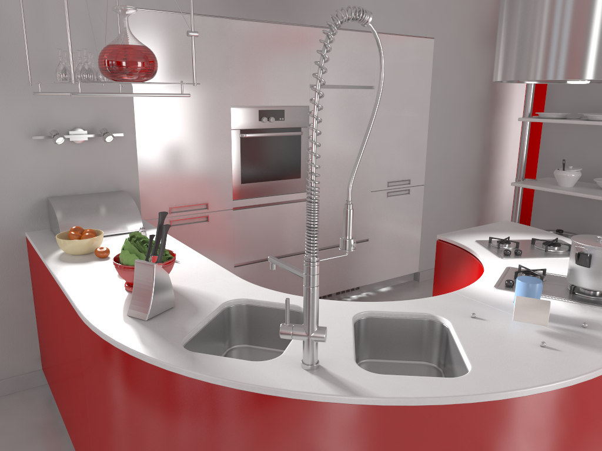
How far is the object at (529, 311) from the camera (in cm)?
164.7
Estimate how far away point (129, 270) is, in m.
1.908
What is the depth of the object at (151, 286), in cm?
173.0
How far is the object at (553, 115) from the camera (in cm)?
399.4
